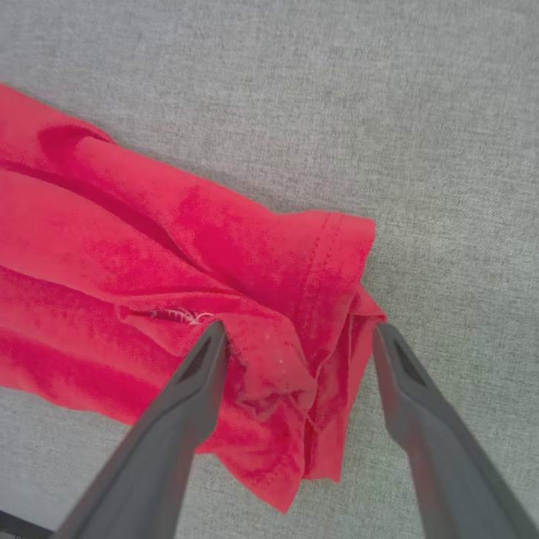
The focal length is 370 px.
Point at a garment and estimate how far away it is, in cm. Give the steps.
Location: (88, 323)
Endpoints: (31, 392), (121, 148)
Size in pixels = sqrt((121 - 31)^2 + (392 - 148)^2) = 260 px
Real size ≈ 11.2 cm
Depth = focal length * real size / size in pixels = 370 * 11.2 / 260 = 15.9 cm
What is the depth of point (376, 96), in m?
0.150
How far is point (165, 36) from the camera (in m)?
0.164
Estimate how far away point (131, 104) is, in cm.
16.3
